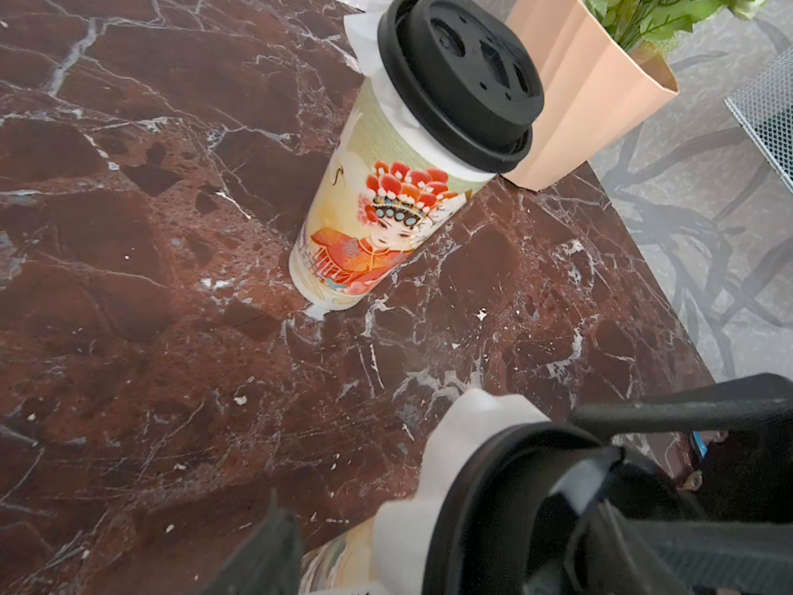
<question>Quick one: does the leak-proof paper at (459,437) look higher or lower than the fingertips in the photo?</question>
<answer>higher</answer>
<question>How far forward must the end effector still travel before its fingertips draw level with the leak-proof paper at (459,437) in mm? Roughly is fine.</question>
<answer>30</answer>
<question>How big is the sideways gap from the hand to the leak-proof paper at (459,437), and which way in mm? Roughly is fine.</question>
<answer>right by 6</answer>
